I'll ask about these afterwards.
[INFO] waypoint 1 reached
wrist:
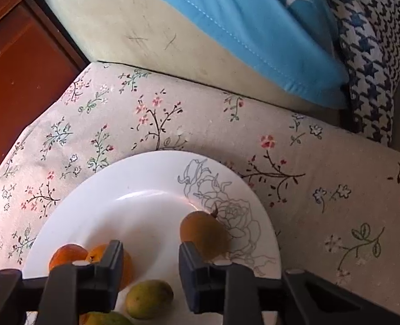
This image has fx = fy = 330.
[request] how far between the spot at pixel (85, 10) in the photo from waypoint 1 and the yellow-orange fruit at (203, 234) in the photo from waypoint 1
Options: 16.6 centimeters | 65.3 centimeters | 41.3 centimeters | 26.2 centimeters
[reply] 26.2 centimeters
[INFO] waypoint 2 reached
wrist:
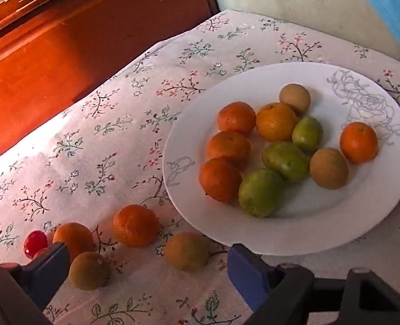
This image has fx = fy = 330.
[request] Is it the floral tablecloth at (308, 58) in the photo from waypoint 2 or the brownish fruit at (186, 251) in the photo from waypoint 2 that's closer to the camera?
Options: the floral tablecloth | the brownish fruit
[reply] the brownish fruit
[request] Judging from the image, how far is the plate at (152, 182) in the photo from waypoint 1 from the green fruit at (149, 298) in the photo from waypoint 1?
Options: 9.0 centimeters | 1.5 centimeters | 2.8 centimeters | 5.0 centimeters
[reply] 9.0 centimeters
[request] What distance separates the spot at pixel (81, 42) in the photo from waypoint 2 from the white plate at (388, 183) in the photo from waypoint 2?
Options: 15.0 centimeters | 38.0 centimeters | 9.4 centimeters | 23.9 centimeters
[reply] 38.0 centimeters
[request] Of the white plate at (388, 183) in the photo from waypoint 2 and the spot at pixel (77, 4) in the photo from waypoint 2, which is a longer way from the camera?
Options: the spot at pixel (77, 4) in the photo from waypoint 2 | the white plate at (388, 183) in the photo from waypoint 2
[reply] the spot at pixel (77, 4) in the photo from waypoint 2
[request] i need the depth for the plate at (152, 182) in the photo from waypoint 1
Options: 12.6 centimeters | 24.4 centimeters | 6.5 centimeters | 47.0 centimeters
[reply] 24.4 centimeters
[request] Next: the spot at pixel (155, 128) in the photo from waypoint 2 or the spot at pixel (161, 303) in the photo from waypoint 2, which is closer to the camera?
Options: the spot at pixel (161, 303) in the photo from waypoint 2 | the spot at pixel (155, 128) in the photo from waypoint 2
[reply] the spot at pixel (161, 303) in the photo from waypoint 2
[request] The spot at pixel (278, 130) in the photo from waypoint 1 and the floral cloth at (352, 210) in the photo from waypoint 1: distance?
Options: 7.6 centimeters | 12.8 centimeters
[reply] 7.6 centimeters
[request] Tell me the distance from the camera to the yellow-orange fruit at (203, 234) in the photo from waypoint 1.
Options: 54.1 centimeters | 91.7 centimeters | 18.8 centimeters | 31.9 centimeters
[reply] 18.8 centimeters
